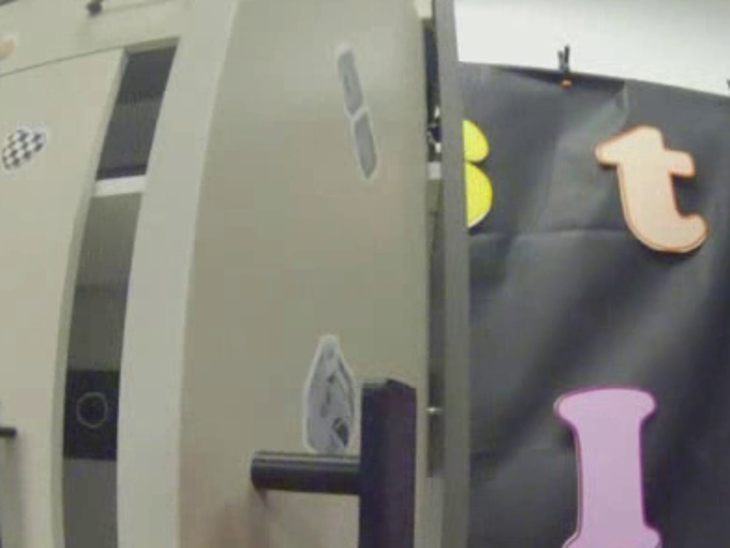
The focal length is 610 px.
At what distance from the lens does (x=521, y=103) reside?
1012 mm

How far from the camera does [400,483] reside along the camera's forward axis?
0.365 ft

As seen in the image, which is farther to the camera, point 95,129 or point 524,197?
point 524,197

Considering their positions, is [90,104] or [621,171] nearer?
[90,104]

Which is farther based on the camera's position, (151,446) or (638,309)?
(638,309)

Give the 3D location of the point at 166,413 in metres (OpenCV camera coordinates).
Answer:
(-0.039, 0.030, 0.110)

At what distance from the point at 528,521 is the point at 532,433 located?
140mm

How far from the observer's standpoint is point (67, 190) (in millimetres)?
395

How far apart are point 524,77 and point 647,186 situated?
0.33 metres

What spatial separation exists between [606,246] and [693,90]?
0.49 meters

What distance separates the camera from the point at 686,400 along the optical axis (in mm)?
757

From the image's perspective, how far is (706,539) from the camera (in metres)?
0.68

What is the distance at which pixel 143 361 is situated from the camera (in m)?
0.12

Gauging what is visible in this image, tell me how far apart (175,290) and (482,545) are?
758mm

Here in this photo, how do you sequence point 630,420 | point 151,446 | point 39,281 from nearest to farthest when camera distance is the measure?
1. point 151,446
2. point 39,281
3. point 630,420

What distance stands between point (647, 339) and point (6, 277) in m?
0.80

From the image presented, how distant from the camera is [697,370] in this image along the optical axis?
0.77m

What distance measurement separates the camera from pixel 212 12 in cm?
15.1

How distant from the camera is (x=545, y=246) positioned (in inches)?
34.63

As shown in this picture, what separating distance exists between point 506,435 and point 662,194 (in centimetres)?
52.8

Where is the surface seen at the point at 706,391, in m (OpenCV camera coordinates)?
(0.509, 0.174, 0.763)

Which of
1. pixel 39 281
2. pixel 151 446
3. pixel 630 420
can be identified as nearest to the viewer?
pixel 151 446

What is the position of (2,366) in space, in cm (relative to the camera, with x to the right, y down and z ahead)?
(-25.2, 6.0, 35.4)
